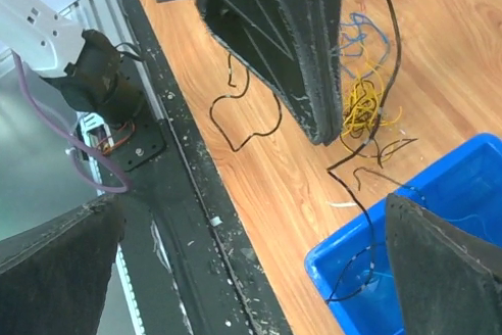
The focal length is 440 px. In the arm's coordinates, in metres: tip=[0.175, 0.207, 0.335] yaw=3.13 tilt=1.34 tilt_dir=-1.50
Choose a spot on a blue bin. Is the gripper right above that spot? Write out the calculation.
Blue bin: pixel (483, 190)
Where the gripper would land: (374, 307)
Gap right in the image ≈ 0.117 m
Gap up in the image ≈ 0.104 m
Image right, in the arm's axes = (cos(yaw), sin(yaw)) = (cos(3.13), sin(3.13)) = (-1.000, 0.012)
Image up, in the arm's axes = (-sin(yaw), cos(yaw)) = (-0.012, -1.000)
Move = gap right × image right + gap up × image up = 0.117 × (-1.000, 0.012) + 0.104 × (-0.012, -1.000) = (-0.118, -0.103) m
Target = tip + move = (0.175, 0.207) + (-0.118, -0.103) = (0.057, 0.104) m
Length of the move = √((-0.118)² + (-0.103)²) = 0.157 m
Lined up (within 0.02 m)? 0.157 ≥ 0.02, so no
